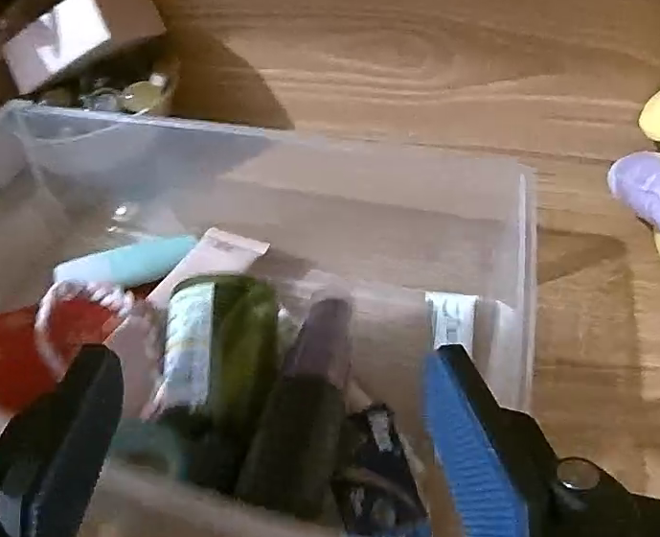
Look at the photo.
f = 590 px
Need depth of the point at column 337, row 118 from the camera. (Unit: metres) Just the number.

0.367

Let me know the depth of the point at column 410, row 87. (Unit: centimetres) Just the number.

34.3

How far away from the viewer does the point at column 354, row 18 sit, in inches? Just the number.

12.6

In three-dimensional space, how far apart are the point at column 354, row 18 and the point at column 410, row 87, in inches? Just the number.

2.1

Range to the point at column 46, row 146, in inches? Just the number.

11.1

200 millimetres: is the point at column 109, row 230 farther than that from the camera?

yes

